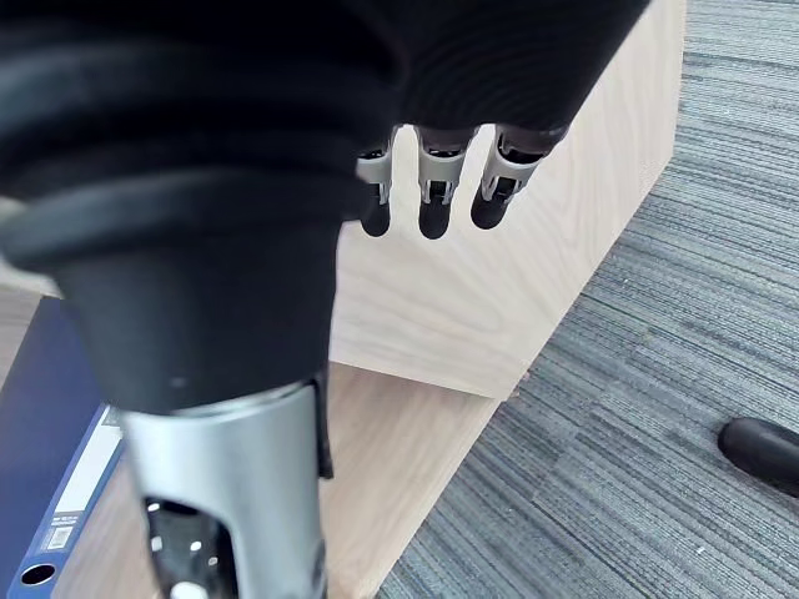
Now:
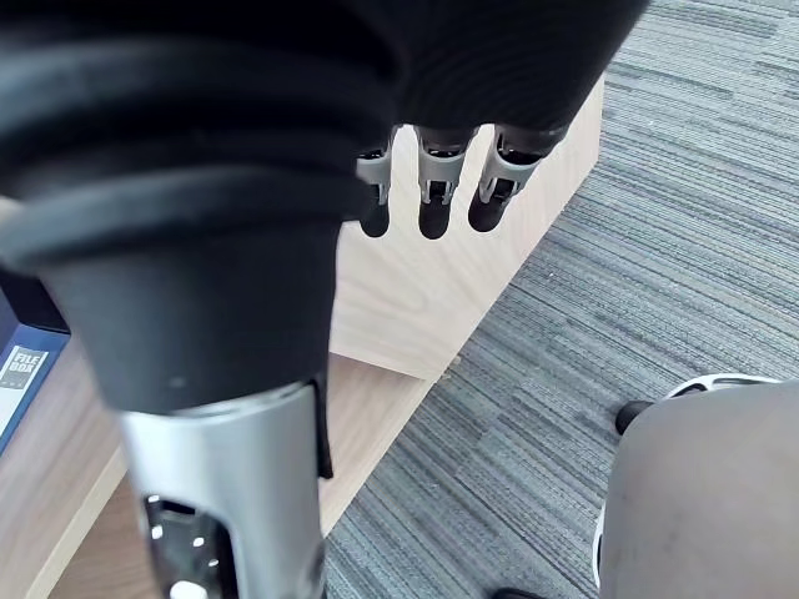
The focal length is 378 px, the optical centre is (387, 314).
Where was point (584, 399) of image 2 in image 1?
[676, 416]
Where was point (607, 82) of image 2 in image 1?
[673, 72]
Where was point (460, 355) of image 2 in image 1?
[529, 371]
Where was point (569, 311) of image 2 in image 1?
[651, 319]
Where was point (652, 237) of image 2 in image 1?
[741, 234]
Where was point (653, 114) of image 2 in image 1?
[730, 101]
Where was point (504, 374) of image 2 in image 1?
[580, 390]
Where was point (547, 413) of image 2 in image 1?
[633, 432]
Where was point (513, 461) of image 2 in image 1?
[597, 484]
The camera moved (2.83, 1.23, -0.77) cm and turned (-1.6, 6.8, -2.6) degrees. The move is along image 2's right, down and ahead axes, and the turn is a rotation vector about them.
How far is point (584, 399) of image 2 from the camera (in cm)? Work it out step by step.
Same point in image 1: (676, 416)
Lens distortion: small
Corrected for the turn = (676, 416) rotated by (1.6, -6.8, 2.6) degrees = (605, 408)
Shift in x = 605 − 584 = 21 px
Pixels from centre = 605 − 387 = 218 px
Depth = (focal length × move right − pixels from centre × move ahead) / shift = (378 × 2.83 − 218 × (-0.77)) / 21 = (1069.74 − (-167.86)) / 21 = 1237.6 / 21 = 58.9 cm
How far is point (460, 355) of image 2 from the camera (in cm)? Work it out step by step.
Same point in image 1: (529, 371)
Lens distortion: small
Corrected for the turn = (529, 371) rotated by (1.6, -6.8, 2.6) degrees = (477, 364)
Shift in x = 477 − 460 = 17 px
Pixels from centre = 477 − 387 = 90 px
Depth = (focal length × move right − pixels from centre × move ahead) / shift = (378 × 2.83 − 90 × (-0.77)) / 17 = (1069.74 − (-69.3)) / 17 = 1139.04 / 17 = 67.0 cm
